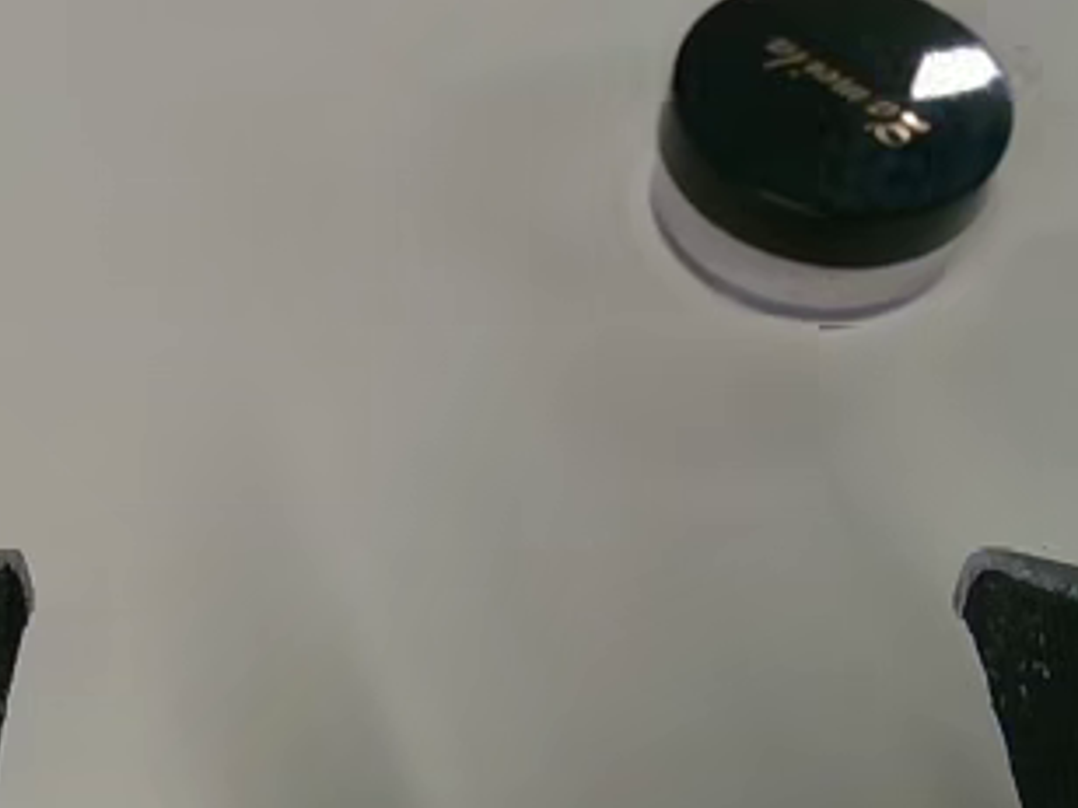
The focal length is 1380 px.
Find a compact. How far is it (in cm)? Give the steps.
Position in the image: (834, 127)
Opposite edges: (669, 96), (977, 199)
Apparent size = √((977 − 669)² + (199 − 96)²) = 325 px
Real size ≈ 4.9 cm
Depth = focal length × real size ÷ apparent size = 1380 × 4.9 ÷ 325 = 20.8 cm
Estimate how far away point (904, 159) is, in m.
0.207
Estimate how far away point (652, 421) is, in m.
0.211
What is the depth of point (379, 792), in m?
0.183
